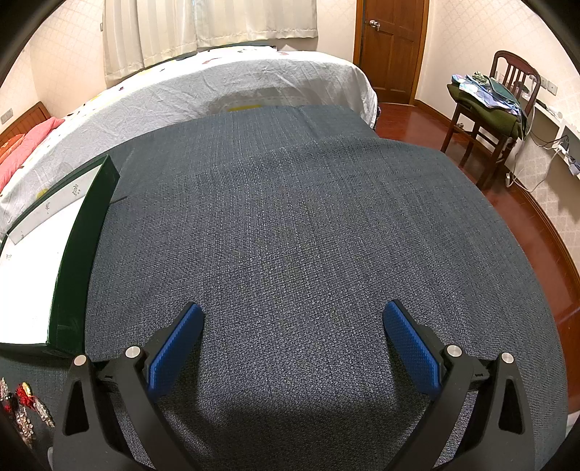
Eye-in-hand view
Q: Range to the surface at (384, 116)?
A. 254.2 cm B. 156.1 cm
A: B
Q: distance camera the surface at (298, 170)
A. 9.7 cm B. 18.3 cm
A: B
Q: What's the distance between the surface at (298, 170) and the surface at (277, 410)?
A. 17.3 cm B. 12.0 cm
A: A
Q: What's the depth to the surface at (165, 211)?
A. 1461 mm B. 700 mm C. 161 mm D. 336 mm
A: C
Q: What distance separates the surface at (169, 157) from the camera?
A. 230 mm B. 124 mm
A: A
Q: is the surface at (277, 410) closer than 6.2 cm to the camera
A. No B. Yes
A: A
